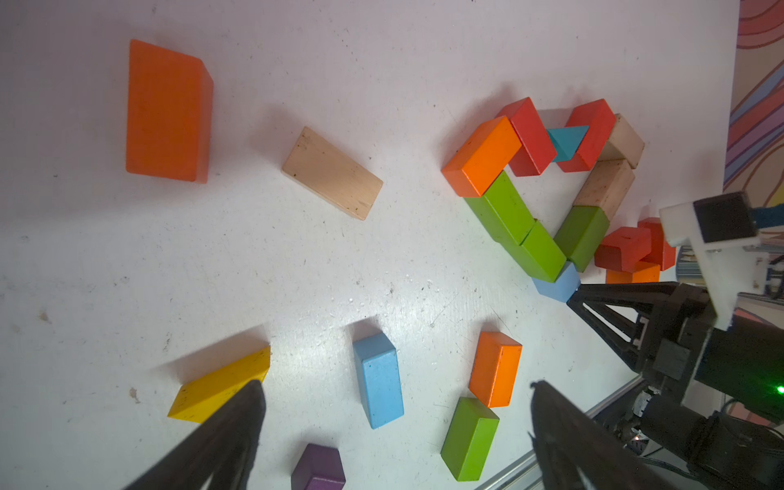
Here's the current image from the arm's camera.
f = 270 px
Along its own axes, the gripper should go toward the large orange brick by 11 centimetres left and 8 centimetres up.
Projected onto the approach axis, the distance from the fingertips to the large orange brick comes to 9 centimetres.
